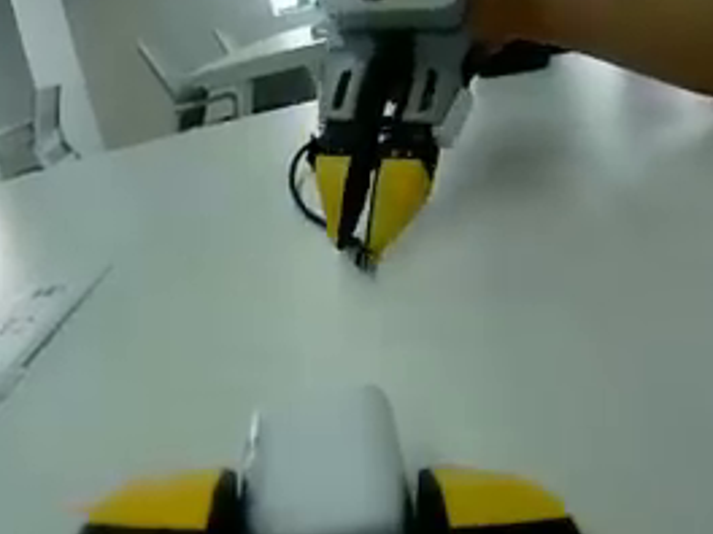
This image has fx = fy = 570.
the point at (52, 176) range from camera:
721 millimetres
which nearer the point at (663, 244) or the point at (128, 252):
The point at (663, 244)
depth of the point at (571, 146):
364 millimetres
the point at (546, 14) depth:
339 millimetres
